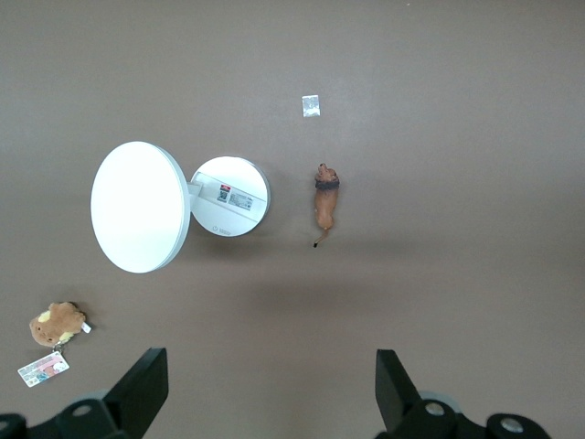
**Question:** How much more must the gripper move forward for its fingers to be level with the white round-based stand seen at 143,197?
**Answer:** 156 mm.

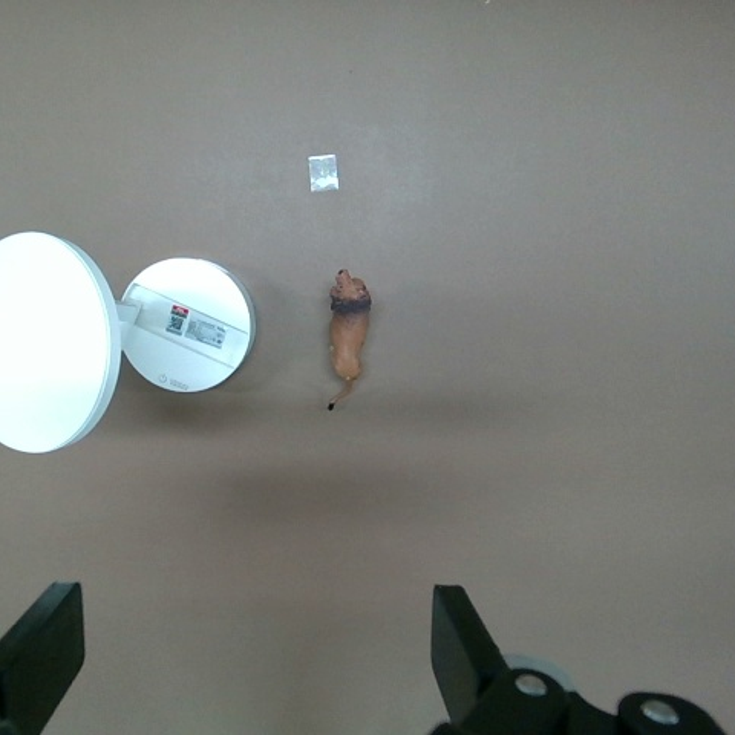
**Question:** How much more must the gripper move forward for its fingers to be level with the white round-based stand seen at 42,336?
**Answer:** 156 mm.

